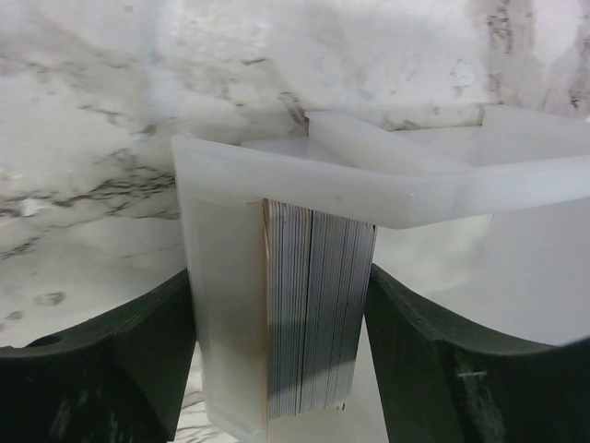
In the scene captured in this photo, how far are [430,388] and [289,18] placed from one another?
0.389ft

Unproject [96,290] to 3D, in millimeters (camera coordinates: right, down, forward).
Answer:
(-78, 25, 138)

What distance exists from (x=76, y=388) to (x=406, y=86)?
0.150 m

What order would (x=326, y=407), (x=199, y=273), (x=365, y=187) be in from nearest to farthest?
(x=365, y=187) < (x=199, y=273) < (x=326, y=407)

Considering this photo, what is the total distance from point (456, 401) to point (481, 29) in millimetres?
155

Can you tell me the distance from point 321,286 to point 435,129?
9.8cm

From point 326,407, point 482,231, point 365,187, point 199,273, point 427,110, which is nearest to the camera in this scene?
point 365,187

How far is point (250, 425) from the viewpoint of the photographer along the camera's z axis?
13.1 centimetres

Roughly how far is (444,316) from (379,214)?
0.031 m

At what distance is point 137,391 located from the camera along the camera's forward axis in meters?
0.087

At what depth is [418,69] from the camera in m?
0.150

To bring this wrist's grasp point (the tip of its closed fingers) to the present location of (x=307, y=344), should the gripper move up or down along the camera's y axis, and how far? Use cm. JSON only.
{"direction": "down", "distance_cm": 2.1}

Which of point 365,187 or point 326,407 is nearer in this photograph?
point 365,187

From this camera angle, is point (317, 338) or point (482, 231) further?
point (482, 231)

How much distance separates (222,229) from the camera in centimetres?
10.4

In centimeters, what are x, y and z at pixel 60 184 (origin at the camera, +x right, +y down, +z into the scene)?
(-7.8, -1.3, 11.7)

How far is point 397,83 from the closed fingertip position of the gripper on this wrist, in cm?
9.1

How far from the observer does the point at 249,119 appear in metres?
0.132

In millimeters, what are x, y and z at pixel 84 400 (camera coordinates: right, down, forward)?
(-40, 33, 66)

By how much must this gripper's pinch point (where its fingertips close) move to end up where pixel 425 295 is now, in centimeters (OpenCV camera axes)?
(8.5, 2.5, 7.4)

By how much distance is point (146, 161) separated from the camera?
0.124 meters

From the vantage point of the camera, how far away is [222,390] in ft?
0.430

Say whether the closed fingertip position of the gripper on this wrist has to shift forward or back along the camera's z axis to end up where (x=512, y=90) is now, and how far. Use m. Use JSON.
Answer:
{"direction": "forward", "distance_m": 0.027}

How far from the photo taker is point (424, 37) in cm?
14.5

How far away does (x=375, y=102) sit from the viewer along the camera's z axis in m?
0.150

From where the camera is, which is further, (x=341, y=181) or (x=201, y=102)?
(x=201, y=102)
